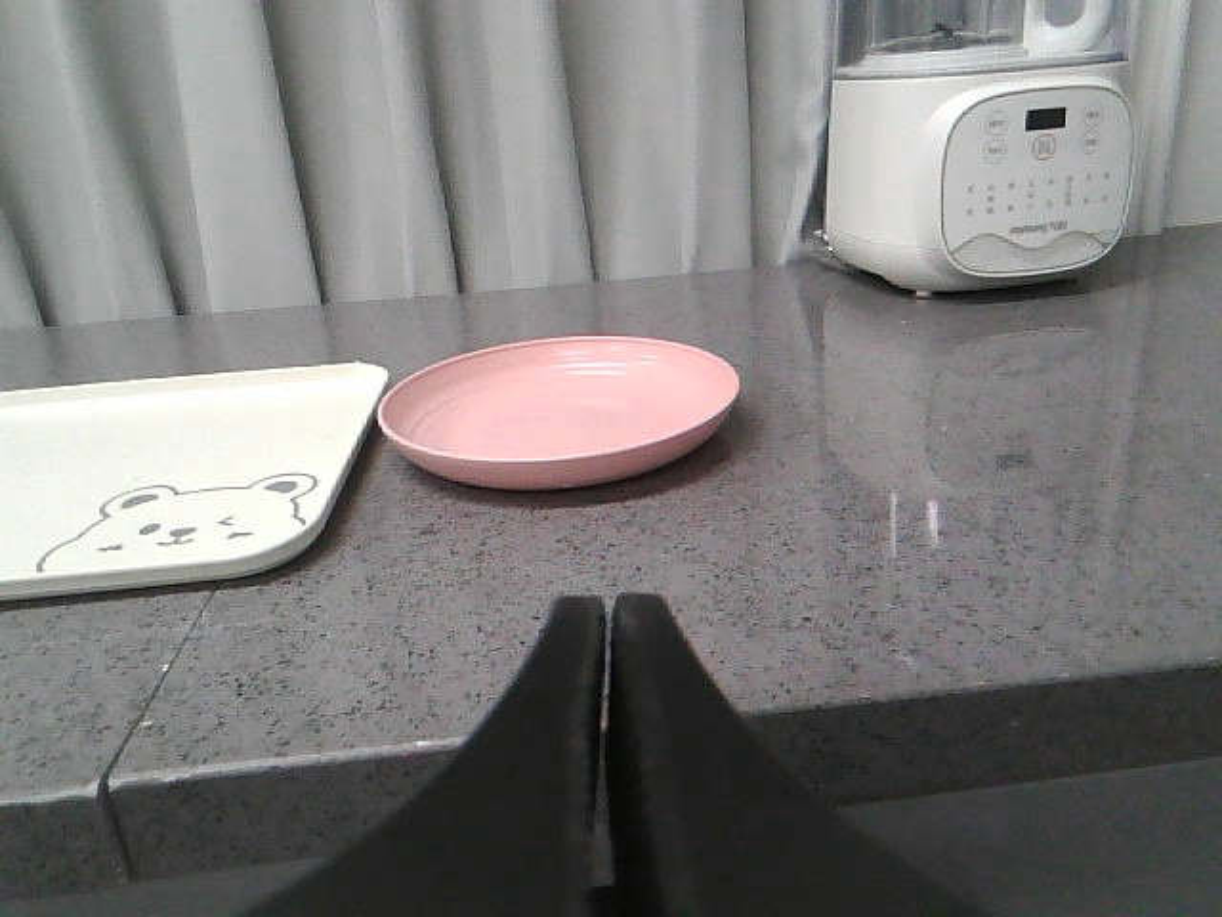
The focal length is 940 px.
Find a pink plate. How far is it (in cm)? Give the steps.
Position in the image: (554, 411)
Endpoints: (381, 424), (731, 401)
Apparent size = sqrt((731 - 381)^2 + (424 - 401)^2) = 351 px
True size ≈ 18.8 cm
Depth = focal length * true size / apparent size = 940 * 18.8 / 351 = 50.3 cm
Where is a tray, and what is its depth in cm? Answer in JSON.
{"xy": [184, 478], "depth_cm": 50.1}
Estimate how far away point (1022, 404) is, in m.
0.53
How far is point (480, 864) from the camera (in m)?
0.06
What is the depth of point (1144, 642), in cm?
32.6
